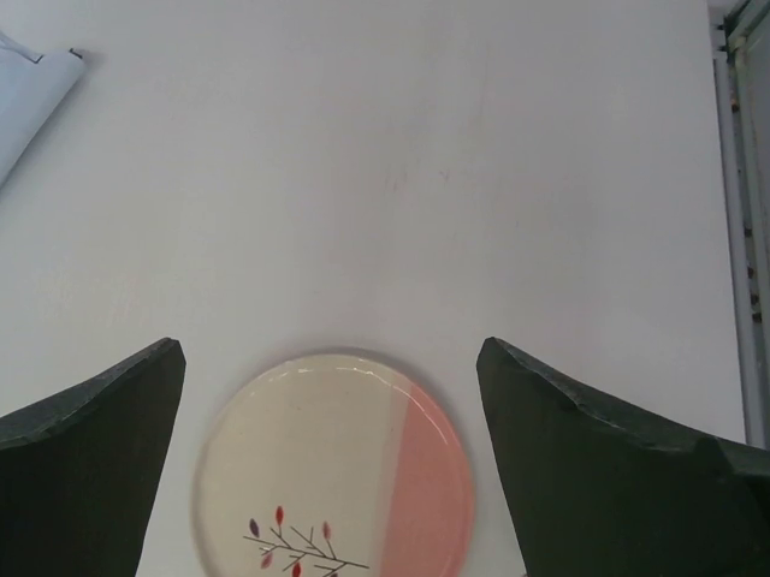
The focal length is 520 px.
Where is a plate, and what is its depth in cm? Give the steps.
Position in the image: (333, 487)
Endpoints: (197, 465), (468, 465)
Size in the image = 468 - 197 = 271 px
Real size ≈ 20.6 cm
Distance = focal length × real size / size in the image = 520 × 20.6 / 271 = 39.5 cm
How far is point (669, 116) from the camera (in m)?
0.48
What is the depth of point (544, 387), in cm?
10.4
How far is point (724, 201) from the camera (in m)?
0.45
